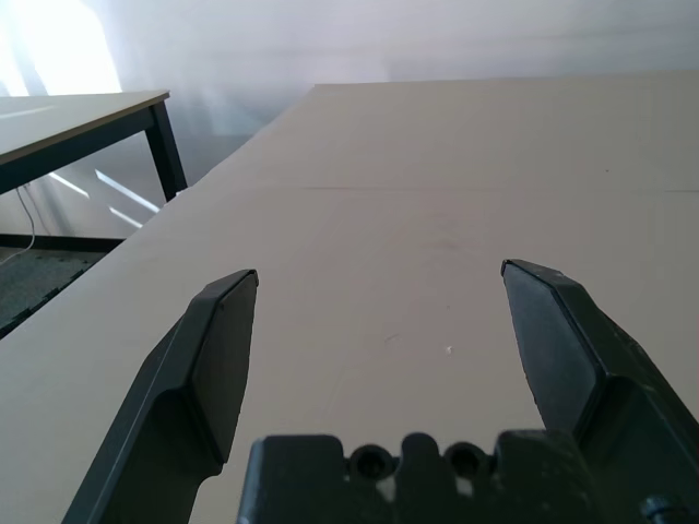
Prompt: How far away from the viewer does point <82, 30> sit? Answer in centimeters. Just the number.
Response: 156.3

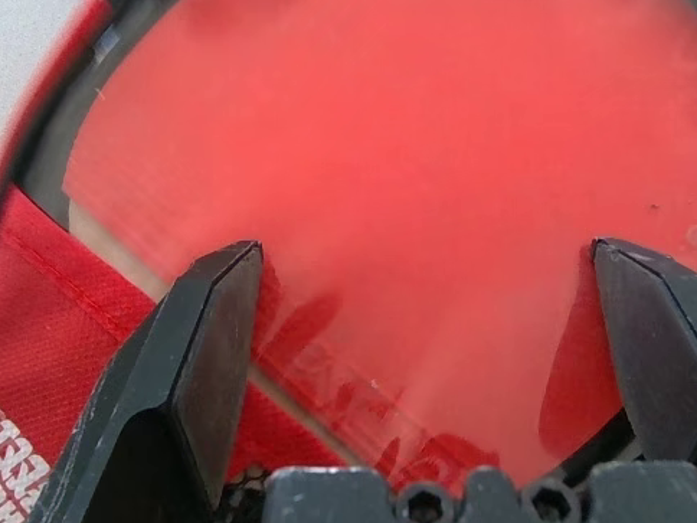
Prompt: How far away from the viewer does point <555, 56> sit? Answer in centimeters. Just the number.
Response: 13.8

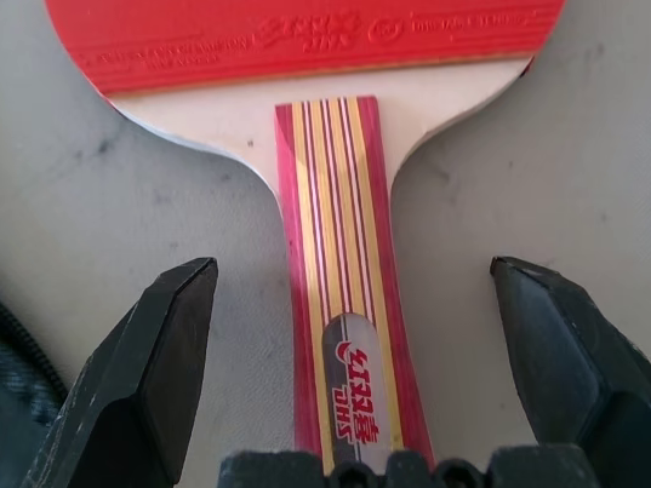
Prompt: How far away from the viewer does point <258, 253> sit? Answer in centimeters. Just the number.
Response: 13.2

